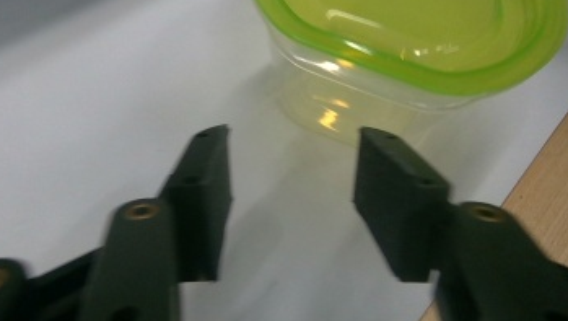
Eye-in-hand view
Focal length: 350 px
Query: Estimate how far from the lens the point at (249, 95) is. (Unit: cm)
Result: 16.9
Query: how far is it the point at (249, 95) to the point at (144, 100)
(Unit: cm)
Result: 4.9
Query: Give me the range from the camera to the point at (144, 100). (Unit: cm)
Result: 16.1
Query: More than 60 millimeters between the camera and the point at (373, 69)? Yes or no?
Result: Yes
